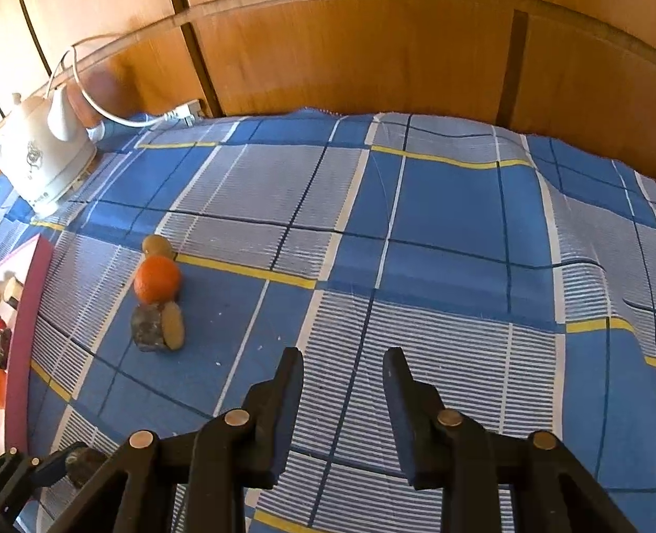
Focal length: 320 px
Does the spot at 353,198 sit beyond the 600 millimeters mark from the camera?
no
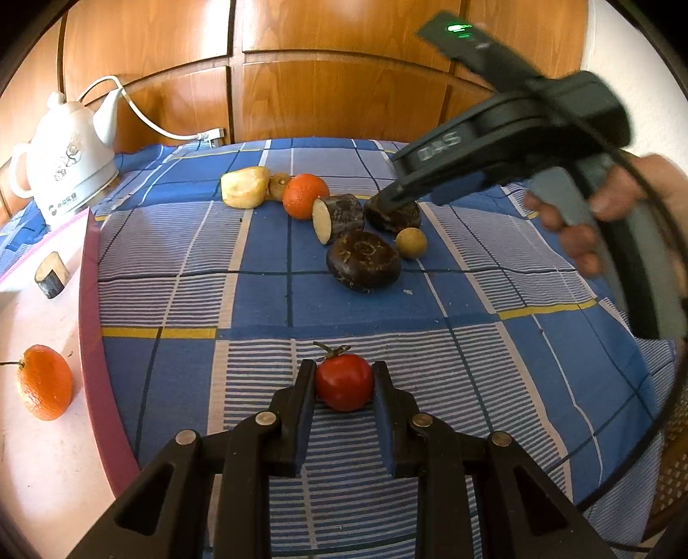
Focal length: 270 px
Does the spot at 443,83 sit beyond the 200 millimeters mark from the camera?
yes
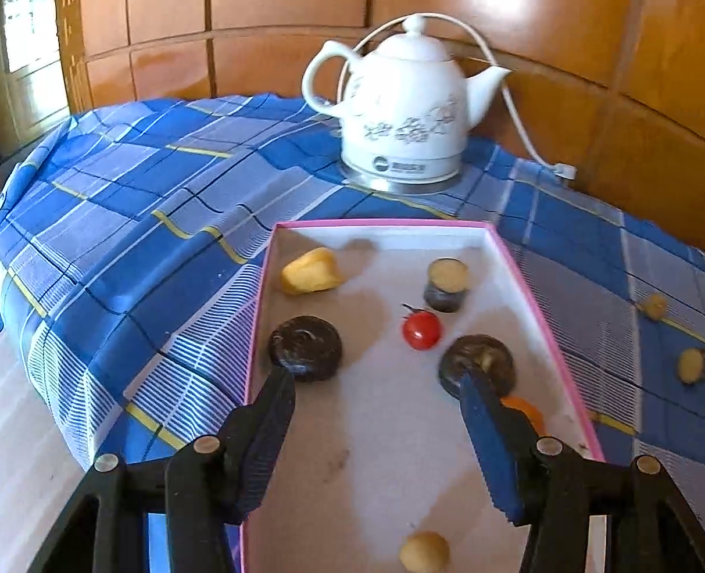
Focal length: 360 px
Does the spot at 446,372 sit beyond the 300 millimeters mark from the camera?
no
